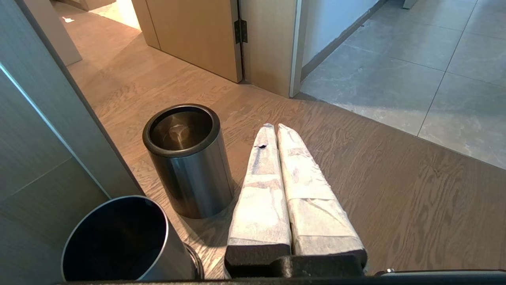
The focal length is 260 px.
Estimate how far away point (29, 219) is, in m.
0.487
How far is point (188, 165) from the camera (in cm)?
65.1
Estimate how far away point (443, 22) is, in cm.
179.3
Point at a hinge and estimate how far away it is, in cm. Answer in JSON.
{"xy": [239, 24], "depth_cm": 114.3}
